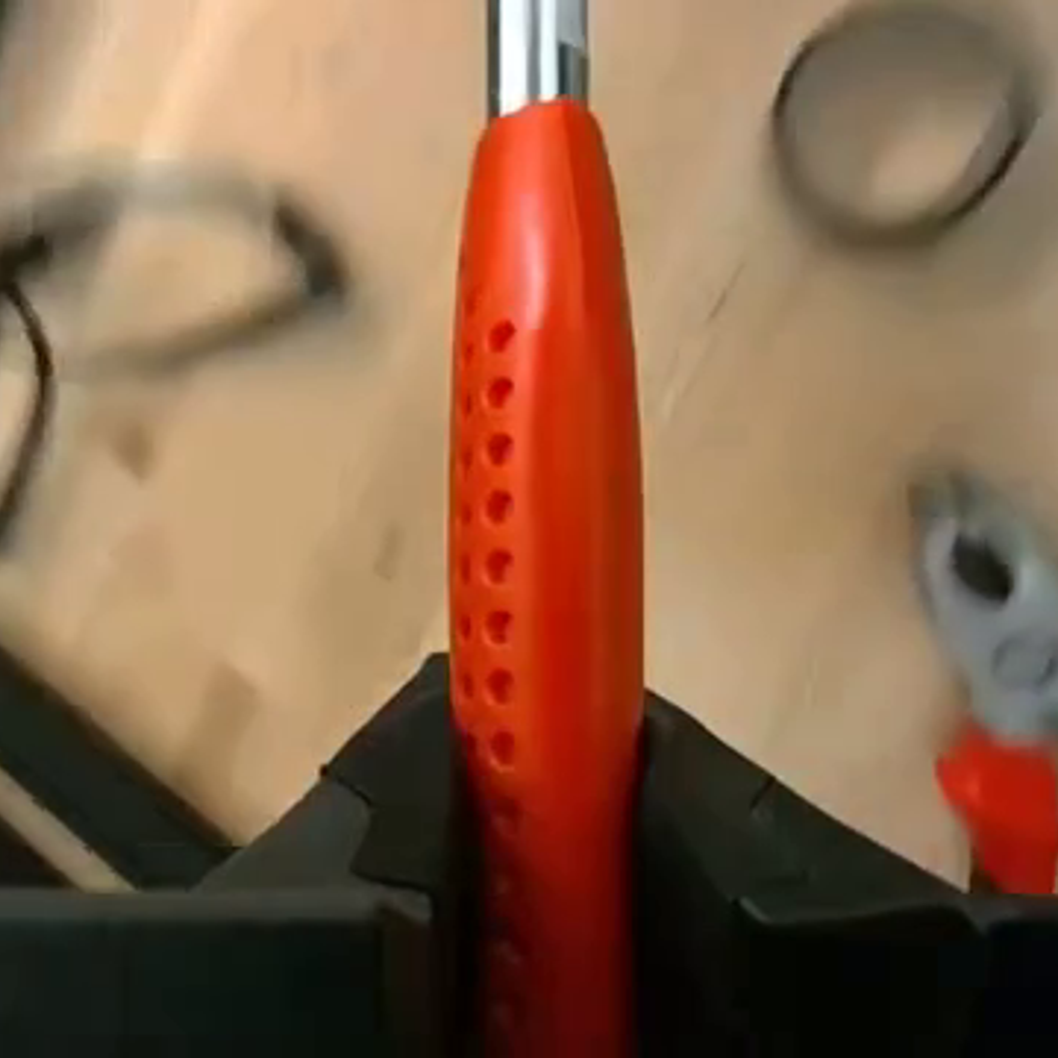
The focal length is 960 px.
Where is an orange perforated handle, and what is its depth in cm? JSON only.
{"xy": [548, 445], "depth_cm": 8.1}
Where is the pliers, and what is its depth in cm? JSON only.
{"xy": [1050, 700], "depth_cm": 17.8}
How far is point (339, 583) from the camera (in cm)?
25.0
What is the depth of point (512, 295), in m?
0.083
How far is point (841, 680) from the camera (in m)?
0.206
